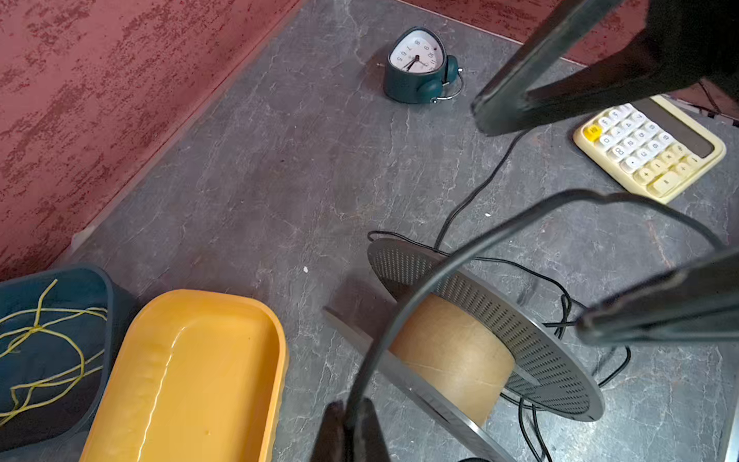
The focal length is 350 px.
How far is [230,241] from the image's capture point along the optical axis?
0.440 metres

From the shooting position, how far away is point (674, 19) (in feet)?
0.356

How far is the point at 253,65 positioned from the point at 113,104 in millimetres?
215

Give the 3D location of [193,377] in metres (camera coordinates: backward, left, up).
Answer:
(-0.375, 0.194, -0.150)

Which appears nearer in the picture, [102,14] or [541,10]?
[102,14]

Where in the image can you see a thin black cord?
(574, 194)

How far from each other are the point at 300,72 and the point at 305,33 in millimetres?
82

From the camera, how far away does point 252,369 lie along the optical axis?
0.378 m

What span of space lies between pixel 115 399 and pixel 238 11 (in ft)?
1.706

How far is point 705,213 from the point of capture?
1.430 ft

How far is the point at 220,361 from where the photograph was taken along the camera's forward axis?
1.251 ft

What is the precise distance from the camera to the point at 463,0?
0.609 m

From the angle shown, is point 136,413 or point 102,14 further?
point 102,14

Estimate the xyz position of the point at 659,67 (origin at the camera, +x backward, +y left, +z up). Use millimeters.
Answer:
(-123, -97, 52)

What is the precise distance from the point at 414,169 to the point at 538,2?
336 mm

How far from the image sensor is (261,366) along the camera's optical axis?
378 mm

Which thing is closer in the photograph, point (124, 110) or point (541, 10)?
point (124, 110)

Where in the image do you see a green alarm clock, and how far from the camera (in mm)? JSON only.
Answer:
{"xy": [417, 65], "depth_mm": 473}

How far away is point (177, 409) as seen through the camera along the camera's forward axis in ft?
1.193
